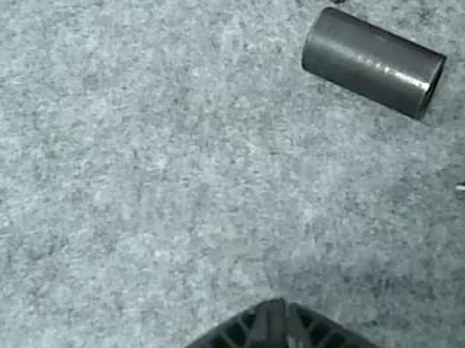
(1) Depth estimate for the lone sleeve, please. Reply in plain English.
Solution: Around 164 mm.
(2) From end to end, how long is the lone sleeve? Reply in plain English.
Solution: Somewhere around 35 mm.
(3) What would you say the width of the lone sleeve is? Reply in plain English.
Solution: The lone sleeve: about 17 mm.
